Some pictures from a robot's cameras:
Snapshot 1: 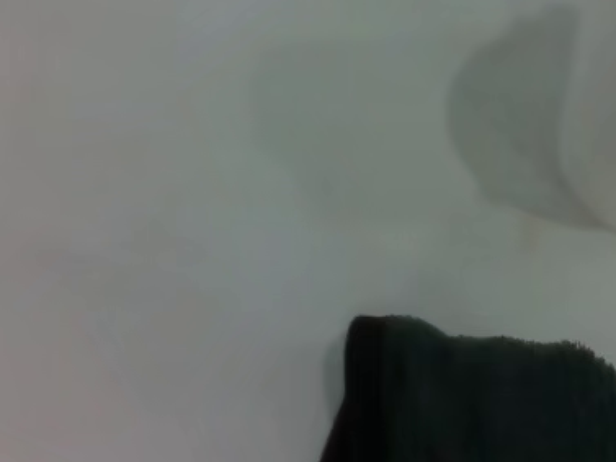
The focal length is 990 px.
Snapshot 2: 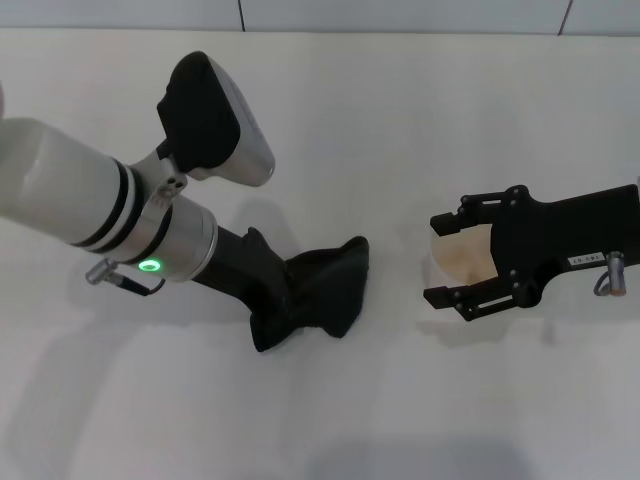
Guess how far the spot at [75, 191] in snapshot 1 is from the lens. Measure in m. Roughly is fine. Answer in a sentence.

Seen from the camera, the spot at [75, 191] in snapshot 1 lies at a depth of 0.27 meters.

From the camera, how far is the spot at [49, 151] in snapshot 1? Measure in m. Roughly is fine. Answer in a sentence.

In camera coordinates, the spot at [49, 151] in snapshot 1 has a depth of 0.27 meters.

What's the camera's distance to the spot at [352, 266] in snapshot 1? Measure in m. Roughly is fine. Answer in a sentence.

The spot at [352, 266] in snapshot 1 lies at roughly 0.26 meters from the camera.

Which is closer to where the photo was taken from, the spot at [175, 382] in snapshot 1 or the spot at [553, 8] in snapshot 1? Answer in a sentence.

For the spot at [175, 382] in snapshot 1 versus the spot at [553, 8] in snapshot 1, closer to the camera is the spot at [175, 382] in snapshot 1.

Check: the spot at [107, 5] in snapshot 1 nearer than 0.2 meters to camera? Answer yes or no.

No.

